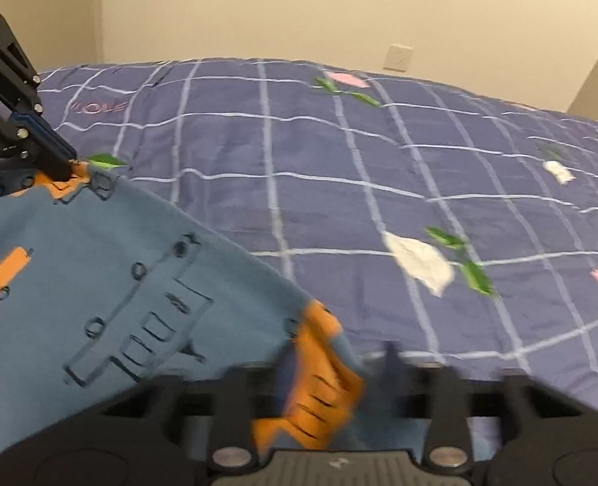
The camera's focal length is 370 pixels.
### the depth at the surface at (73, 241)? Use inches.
6.2 inches

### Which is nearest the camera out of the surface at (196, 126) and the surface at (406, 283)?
the surface at (406, 283)

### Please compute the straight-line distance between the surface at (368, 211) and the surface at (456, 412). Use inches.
6.4 inches

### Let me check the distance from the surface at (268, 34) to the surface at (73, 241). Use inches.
42.7 inches

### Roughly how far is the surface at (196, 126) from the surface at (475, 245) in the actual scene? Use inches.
8.0 inches

